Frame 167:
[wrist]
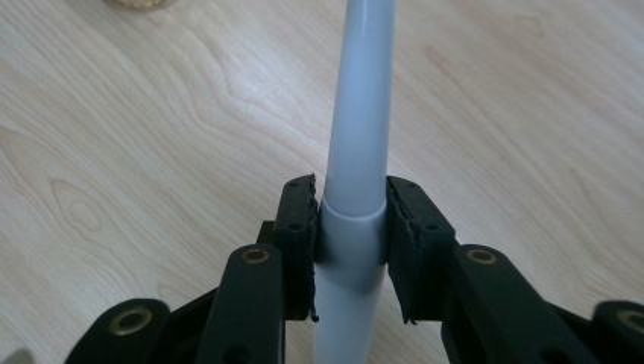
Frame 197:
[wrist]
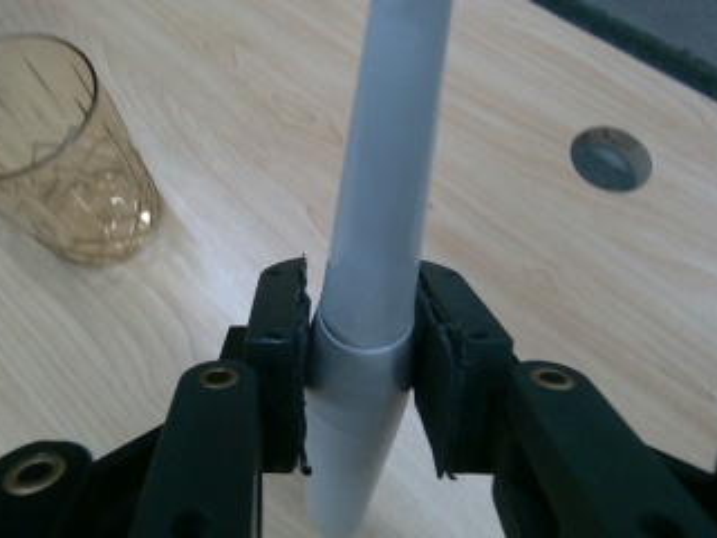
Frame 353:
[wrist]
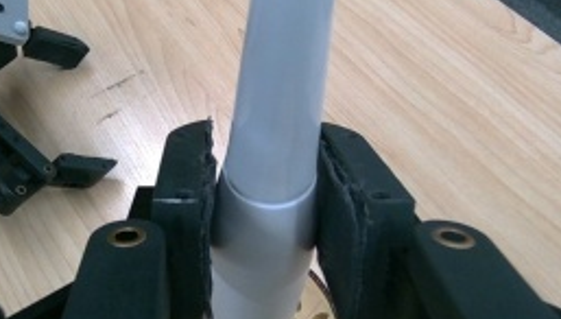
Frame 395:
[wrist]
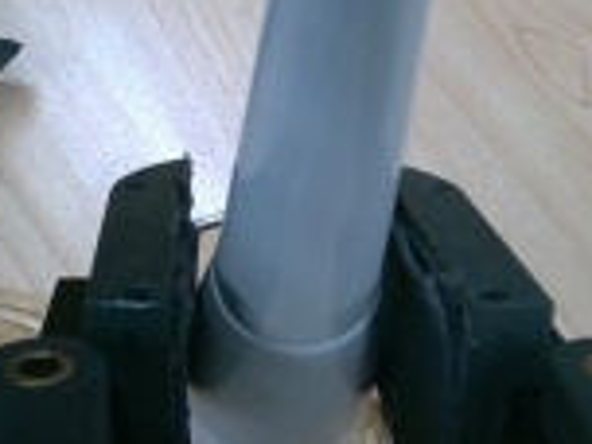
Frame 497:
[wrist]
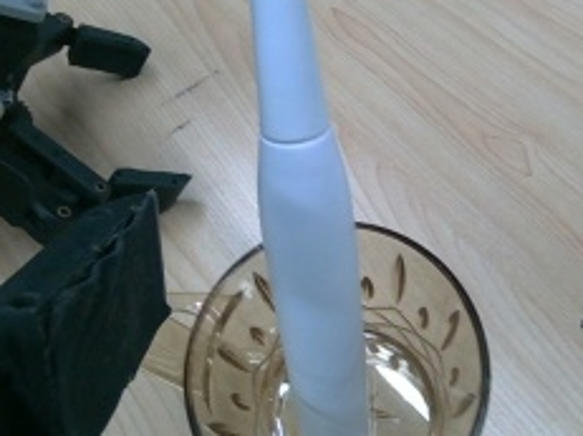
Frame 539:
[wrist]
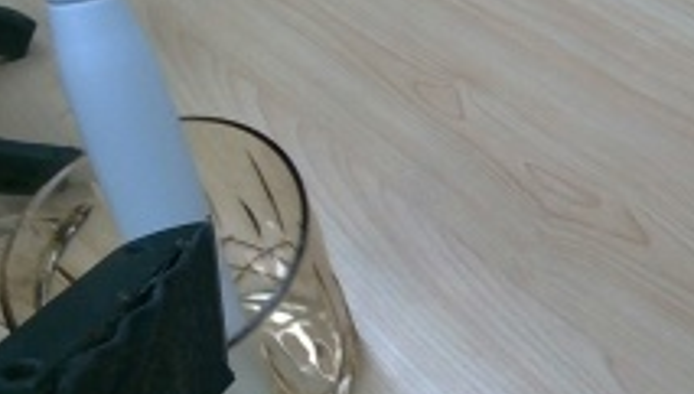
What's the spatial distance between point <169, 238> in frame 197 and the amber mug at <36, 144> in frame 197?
8.7 centimeters
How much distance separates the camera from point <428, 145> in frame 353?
32.7 centimeters
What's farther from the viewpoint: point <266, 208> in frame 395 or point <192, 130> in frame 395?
point <192, 130> in frame 395
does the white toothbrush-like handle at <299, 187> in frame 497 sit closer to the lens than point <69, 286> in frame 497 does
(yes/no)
no
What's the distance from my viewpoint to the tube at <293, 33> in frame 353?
7.7 centimeters
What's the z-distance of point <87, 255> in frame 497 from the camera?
7.7 centimeters
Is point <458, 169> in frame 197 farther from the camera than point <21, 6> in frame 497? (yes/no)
yes
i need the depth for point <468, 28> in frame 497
30.6 centimeters
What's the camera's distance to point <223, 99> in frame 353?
32.9 centimeters
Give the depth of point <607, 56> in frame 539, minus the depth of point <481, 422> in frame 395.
24.3 centimeters
